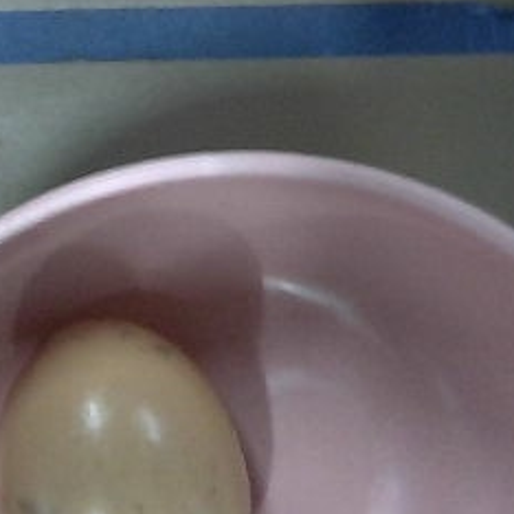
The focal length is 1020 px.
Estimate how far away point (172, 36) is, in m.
0.189
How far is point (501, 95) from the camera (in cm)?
19.0
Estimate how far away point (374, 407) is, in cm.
18.8
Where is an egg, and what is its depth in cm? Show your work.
Location: (124, 477)
Edges: (1, 490), (249, 490)
Span in the image = 249 - 1 = 248 px
True span ≈ 4.1 cm
Depth = focal length * true span / span in the image = 1020 * 4.1 / 248 = 16.9 cm
